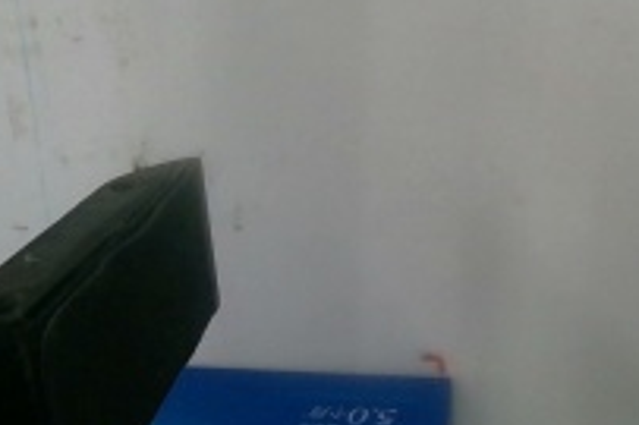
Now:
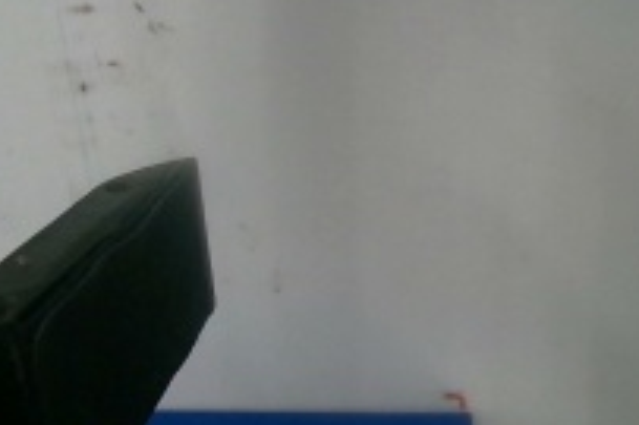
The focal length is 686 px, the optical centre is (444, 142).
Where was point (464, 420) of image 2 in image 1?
[442, 386]
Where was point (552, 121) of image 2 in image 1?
[554, 42]
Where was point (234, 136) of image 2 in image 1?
[195, 48]
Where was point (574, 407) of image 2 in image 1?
[567, 375]
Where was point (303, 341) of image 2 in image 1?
[266, 288]
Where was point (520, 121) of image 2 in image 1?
[519, 40]
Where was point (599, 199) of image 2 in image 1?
[604, 135]
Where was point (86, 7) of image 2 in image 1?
out of view
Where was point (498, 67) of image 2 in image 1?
out of view
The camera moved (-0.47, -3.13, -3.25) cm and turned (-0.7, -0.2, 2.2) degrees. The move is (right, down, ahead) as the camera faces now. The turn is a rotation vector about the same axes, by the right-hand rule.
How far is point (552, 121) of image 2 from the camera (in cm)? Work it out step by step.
In image 1: (554, 42)
Lens distortion: small
With the camera's turn undone = (554, 42) rotated by (0.7, 0.2, -2.2) degrees = (553, 29)
Shift in y = 29 - 121 = -92 px
Pixels from centre = 29 - 142 = -113 px
Depth = (focal length * move down - pixels from centre * move ahead) / shift = (686 * (-3.13) - (-113) * (-3.25)) / (-92) = (-2147.18 - 367.25) / (-92) = -2514.43 / (-92) = 27.3 cm
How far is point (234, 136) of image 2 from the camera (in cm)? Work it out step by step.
In image 1: (195, 48)
Lens distortion: small
With the camera's turn undone = (195, 48) rotated by (0.7, 0.2, -2.2) degrees = (194, 49)
Shift in y = 49 - 136 = -87 px
Pixels from centre = 49 - 142 = -93 px
Depth = (focal length * move down - pixels from centre * move ahead) / shift = (686 * (-3.13) - (-93) * (-3.25)) / (-87) = (-2147.18 - 302.25) / (-87) = -2449.43 / (-87) = 28.2 cm
